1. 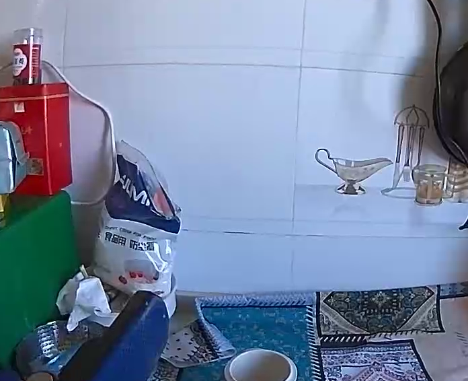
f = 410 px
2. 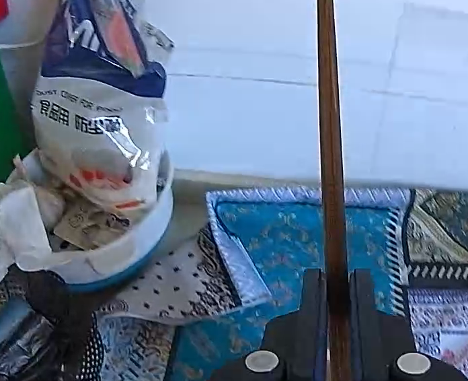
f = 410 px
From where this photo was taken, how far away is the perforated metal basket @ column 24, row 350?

32.0 centimetres

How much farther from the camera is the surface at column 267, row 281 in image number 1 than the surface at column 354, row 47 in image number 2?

42.2 centimetres

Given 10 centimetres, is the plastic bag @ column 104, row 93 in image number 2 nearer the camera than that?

nope

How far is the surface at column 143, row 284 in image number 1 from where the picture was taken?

66.7 centimetres

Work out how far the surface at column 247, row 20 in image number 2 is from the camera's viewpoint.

36.2 centimetres

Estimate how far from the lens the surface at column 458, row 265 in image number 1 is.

71.9 centimetres

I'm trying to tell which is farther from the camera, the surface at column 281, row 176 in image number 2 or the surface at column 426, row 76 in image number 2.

the surface at column 281, row 176 in image number 2

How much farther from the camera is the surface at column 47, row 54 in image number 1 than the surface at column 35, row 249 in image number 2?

37.2 centimetres

